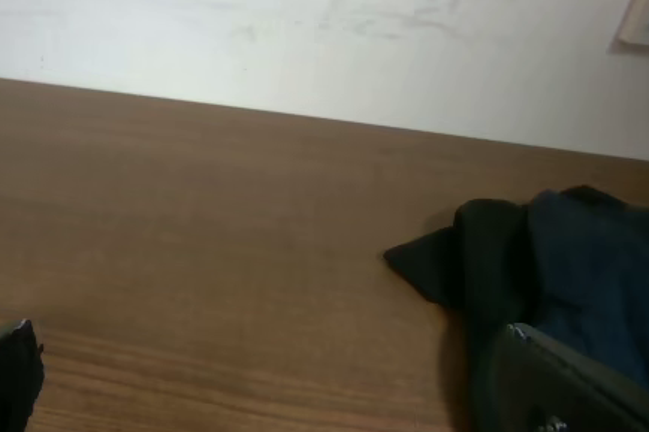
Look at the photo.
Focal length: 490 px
Input: Find the left/right offset of the dark garment at pixel 615,274 relative to the tips of the gripper. Report lengths in cm.
Output: Probably 22.0cm to the right.
Input: how much further forward from fingertips to the dark garment at pixel 615,274
Report lengths in cm.
Output: It's 17.9cm.
